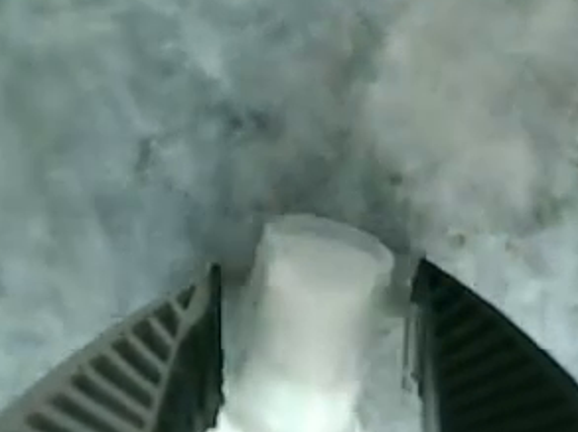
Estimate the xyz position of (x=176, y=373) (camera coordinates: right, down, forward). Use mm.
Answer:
(-13, 18, 106)

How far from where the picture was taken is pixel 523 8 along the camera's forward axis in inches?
5.00

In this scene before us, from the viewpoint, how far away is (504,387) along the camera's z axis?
0.099 m

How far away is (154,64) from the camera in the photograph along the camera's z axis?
0.423ft

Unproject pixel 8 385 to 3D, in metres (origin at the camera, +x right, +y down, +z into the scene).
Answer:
(-0.045, 0.027, 0.150)

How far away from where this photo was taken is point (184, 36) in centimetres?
12.7

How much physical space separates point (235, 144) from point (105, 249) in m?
0.027

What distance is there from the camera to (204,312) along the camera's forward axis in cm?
11.8

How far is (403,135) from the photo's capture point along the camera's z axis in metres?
0.134

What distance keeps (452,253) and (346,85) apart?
0.032m

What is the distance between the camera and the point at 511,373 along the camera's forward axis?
102 millimetres

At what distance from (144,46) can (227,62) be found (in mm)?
12

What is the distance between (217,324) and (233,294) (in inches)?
0.81

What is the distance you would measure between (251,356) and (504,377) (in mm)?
38

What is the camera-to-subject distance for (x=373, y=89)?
5.18 inches

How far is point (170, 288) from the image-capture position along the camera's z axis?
0.144m

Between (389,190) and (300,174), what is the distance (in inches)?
0.55

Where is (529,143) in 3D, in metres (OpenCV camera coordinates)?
(0.037, -0.011, 0.135)
